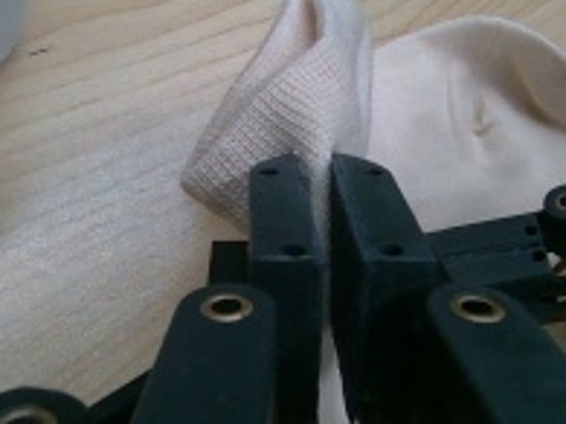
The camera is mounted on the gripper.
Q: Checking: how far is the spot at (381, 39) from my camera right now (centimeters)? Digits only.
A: 23
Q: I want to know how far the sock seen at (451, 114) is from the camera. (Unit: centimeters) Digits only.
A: 20
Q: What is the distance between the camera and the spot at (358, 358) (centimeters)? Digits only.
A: 8
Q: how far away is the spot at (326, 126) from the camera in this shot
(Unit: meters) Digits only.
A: 0.11
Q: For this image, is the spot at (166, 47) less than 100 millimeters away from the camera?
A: No.
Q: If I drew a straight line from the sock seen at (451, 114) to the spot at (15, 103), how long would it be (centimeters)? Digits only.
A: 13
